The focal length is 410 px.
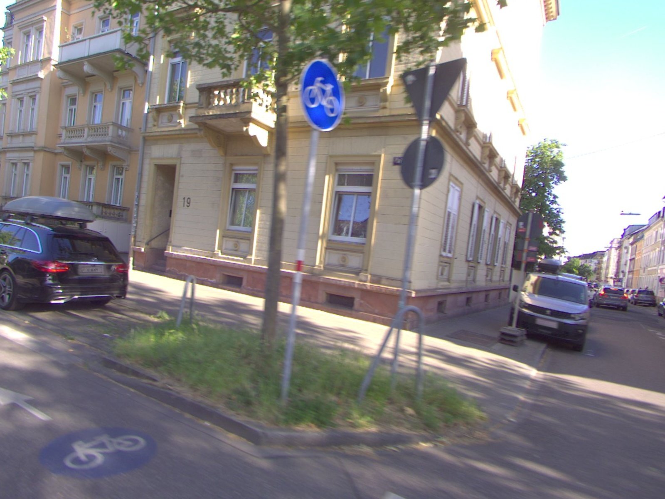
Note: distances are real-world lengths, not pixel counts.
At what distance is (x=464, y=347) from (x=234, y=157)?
7.93m

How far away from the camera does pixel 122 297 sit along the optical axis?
7208mm

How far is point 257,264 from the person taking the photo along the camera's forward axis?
37.0 ft

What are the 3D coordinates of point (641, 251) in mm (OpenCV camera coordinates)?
(55297, 460, 77036)

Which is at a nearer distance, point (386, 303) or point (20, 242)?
point (20, 242)

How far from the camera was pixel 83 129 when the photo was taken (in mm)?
20820

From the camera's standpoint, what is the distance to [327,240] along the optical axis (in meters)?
10.3

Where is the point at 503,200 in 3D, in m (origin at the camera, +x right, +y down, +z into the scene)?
(7.24, -2.01, 18.02)

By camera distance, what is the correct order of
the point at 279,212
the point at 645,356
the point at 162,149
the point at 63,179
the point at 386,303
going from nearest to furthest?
the point at 279,212, the point at 386,303, the point at 645,356, the point at 162,149, the point at 63,179

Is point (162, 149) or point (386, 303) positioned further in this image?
point (162, 149)

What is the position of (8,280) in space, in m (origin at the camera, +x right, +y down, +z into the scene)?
(-5.28, 0.49, 6.35)

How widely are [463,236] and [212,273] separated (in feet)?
25.4

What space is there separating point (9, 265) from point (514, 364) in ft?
29.0

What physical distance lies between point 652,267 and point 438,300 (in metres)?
69.5

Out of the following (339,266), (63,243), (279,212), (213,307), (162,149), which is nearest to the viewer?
(279,212)

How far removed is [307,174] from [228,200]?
9.35ft

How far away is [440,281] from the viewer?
11122 mm

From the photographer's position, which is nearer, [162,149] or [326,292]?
[326,292]

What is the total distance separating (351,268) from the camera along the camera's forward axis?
1003 cm

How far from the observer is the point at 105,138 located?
1977cm

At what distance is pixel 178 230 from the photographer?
42.4ft

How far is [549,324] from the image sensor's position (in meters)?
10.4

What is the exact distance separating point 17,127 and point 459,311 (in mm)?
28697
